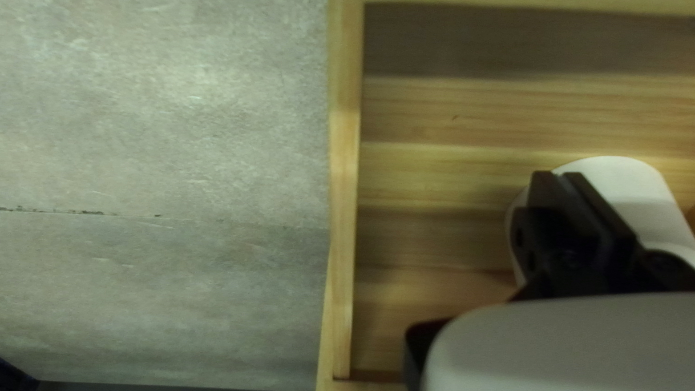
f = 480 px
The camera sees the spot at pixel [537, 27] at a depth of 14.1 centimeters.
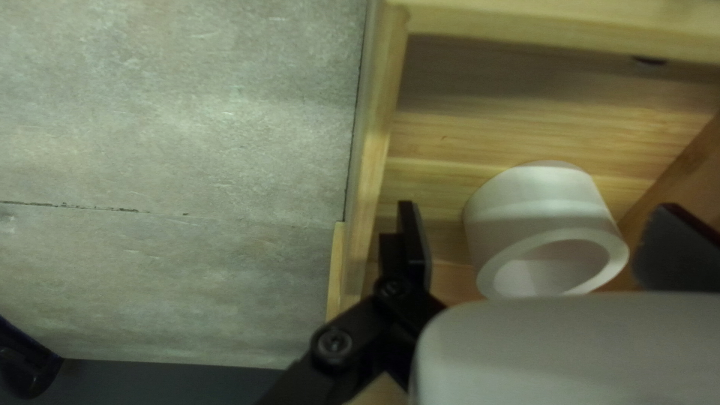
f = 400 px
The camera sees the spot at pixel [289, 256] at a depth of 27.8 centimeters.
